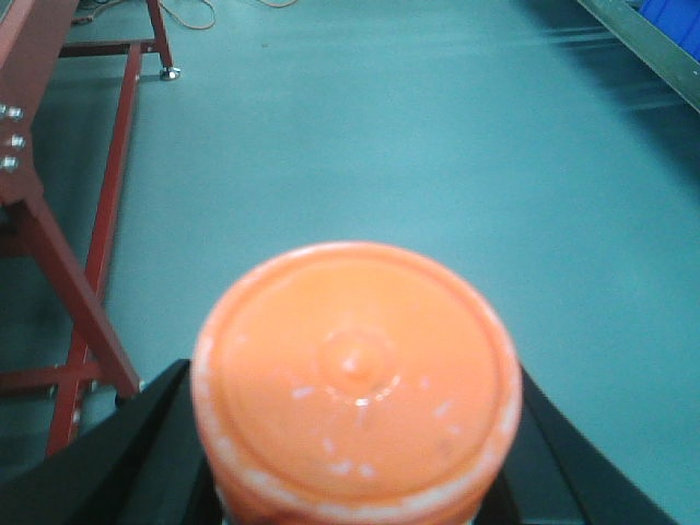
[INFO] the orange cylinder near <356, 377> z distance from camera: 9 cm.
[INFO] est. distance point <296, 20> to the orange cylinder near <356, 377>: 250 cm.
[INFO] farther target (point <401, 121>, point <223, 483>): Point <401, 121>.
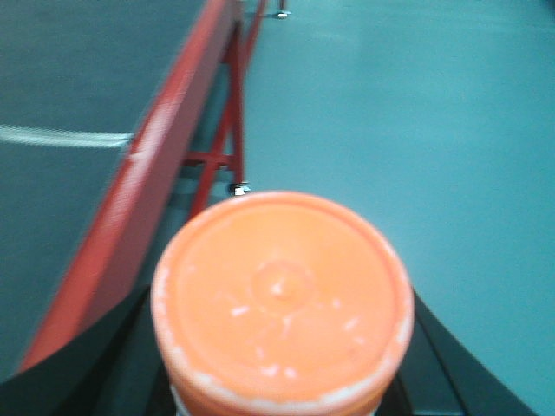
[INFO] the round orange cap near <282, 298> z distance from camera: 9 cm.
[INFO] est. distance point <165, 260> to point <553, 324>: 148 cm.
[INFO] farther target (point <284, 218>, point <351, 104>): Point <351, 104>.
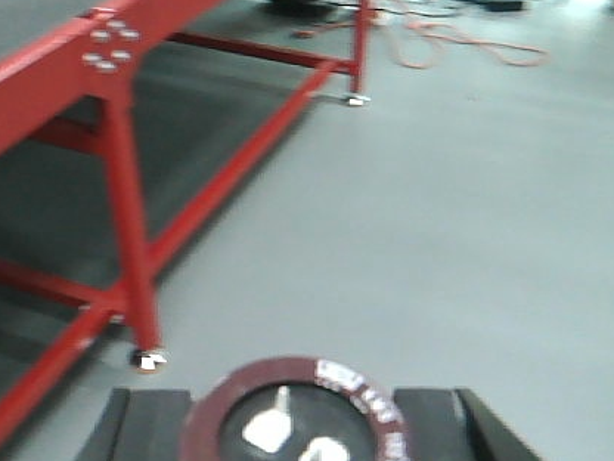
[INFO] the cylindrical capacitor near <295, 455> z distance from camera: 10 cm.
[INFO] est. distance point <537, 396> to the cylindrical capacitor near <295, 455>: 153 cm.
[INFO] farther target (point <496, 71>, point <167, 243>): Point <496, 71>.
